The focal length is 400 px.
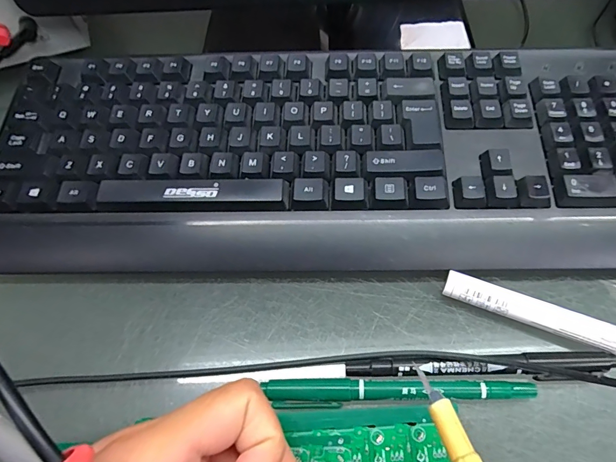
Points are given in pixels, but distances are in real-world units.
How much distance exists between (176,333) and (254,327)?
45 mm

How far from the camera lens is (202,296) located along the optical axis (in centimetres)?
24.8

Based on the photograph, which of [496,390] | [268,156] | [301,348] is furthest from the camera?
[268,156]

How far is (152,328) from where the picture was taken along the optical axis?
240 mm

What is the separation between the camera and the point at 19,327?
10.23 inches

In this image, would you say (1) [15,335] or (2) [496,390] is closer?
(2) [496,390]

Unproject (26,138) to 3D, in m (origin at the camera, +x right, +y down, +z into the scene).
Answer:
(-0.182, -0.061, 0.278)

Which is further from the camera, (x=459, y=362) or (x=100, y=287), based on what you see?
(x=100, y=287)

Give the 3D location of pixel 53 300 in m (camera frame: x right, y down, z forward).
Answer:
(-0.154, 0.043, 0.259)

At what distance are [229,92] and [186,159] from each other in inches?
2.22

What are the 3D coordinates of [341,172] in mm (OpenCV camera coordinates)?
(21, -36, 241)

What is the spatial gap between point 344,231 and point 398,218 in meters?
0.03

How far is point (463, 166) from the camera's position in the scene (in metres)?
0.24

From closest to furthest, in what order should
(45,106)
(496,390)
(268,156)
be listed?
(496,390), (268,156), (45,106)

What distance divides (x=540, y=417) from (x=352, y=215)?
14.6 cm

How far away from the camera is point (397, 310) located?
229mm

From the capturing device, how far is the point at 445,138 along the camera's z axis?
0.819 ft

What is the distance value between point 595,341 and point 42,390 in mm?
295

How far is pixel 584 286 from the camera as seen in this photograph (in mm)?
224

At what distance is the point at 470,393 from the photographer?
195 mm

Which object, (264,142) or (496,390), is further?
(264,142)

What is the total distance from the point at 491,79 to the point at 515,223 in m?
0.10

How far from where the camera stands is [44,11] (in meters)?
0.30
